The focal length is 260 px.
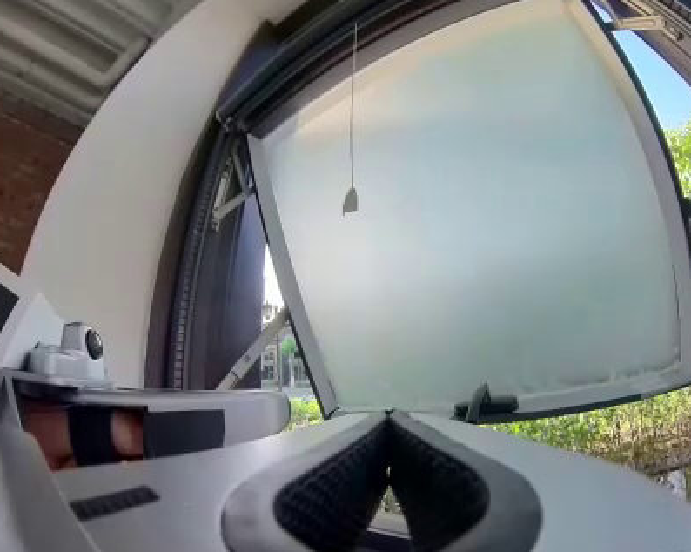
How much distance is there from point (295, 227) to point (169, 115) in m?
0.429

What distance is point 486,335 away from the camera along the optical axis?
1.379ft

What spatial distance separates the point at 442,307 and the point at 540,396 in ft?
0.804

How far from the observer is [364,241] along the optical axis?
0.541 meters

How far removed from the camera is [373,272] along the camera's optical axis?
0.537 metres

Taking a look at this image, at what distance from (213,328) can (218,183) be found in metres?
0.311

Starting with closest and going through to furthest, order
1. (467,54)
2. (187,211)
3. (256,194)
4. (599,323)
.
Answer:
(599,323), (467,54), (187,211), (256,194)

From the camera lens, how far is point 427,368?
19.20 inches

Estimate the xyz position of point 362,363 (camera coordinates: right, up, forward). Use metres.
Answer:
(0.036, -0.195, 0.572)

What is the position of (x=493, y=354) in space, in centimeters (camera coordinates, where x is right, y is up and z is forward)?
(26.2, -14.2, 41.3)

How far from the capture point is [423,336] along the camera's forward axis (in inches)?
19.23

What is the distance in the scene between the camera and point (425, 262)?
0.475 m

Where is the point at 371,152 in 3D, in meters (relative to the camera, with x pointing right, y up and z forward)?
(0.048, 0.255, 0.514)

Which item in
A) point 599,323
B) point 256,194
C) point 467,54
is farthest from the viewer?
point 256,194

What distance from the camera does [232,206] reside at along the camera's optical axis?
590 millimetres

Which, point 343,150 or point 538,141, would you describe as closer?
point 538,141

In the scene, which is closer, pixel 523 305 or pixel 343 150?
pixel 523 305

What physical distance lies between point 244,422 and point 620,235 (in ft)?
1.715

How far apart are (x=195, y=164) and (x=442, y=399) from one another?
75.3 cm

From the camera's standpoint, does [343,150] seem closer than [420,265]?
No

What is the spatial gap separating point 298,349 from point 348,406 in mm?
188

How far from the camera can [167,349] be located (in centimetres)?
42.5

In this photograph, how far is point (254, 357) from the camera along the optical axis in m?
0.544
